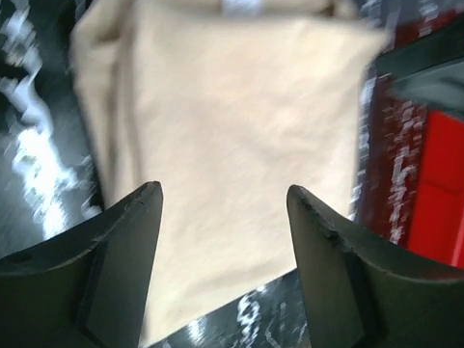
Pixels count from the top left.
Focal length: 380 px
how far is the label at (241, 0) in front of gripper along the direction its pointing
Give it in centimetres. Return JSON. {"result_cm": 14.2}
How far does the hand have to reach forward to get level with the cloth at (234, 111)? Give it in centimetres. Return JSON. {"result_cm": 9.0}
